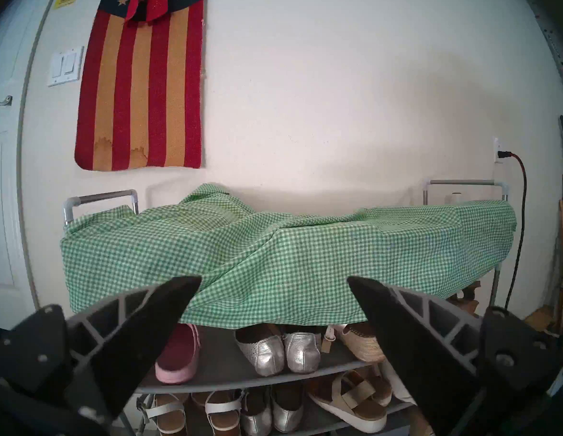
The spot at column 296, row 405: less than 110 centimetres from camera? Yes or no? Yes
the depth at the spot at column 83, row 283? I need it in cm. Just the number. 26.7
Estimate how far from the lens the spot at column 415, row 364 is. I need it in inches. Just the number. 2.7
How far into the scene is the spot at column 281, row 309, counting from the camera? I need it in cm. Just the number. 32.3
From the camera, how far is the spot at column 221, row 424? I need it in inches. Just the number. 15.3
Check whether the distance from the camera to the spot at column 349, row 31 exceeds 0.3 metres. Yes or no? Yes
